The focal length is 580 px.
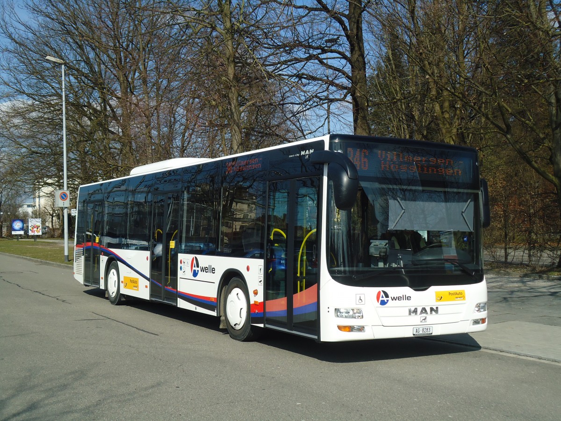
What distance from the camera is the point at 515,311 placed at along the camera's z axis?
39.2 feet

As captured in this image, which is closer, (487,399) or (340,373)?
(487,399)

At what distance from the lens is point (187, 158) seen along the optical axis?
1205cm

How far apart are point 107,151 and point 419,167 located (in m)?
22.9

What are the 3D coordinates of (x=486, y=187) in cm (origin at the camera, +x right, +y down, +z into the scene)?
(301, -33, 843)

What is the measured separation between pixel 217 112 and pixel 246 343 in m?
10.2

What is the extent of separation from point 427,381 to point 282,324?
2225mm

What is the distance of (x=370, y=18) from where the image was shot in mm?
16984

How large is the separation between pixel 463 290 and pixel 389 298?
1.21 m

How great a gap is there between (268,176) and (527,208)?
1308cm

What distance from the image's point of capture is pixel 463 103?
15.7m

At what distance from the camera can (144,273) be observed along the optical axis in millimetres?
12281

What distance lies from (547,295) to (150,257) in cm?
953

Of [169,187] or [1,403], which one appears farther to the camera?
[169,187]

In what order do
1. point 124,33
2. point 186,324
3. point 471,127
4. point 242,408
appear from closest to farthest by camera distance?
point 242,408
point 186,324
point 471,127
point 124,33

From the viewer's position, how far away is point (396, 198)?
24.9 ft

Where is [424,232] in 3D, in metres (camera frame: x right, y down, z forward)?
(1.91, 0.29, 7.68)

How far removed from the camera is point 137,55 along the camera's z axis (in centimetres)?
2525

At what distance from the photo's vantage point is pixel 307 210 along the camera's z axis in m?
7.73

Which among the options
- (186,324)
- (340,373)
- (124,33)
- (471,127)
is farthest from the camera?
(124,33)

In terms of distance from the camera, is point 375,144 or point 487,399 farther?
point 375,144

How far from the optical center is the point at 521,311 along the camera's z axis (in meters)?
11.9

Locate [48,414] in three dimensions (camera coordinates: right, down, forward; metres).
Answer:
(-2.11, 1.86, 5.27)
